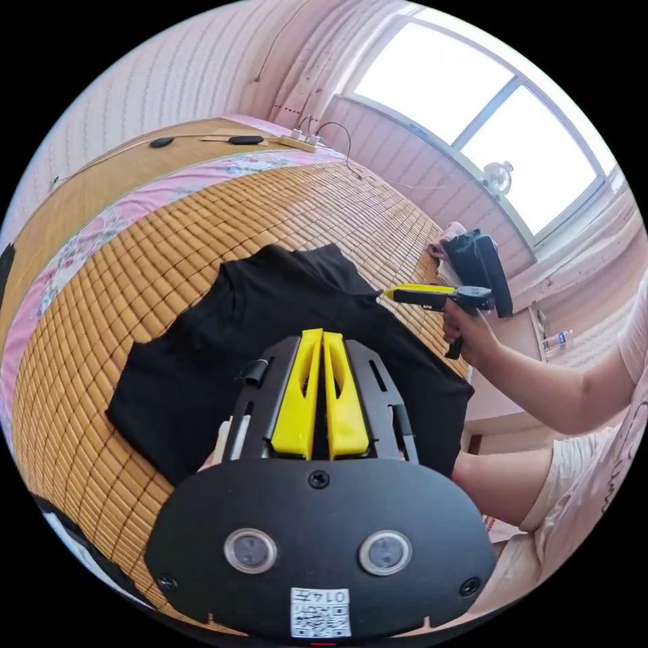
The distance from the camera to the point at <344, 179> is 60.2 cm.
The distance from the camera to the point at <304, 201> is 43.4 cm.
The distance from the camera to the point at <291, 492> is 4.1 cm.
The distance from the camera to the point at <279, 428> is 6.5 cm.
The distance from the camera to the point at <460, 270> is 49.3 cm.
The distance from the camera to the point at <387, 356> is 32.3 cm.
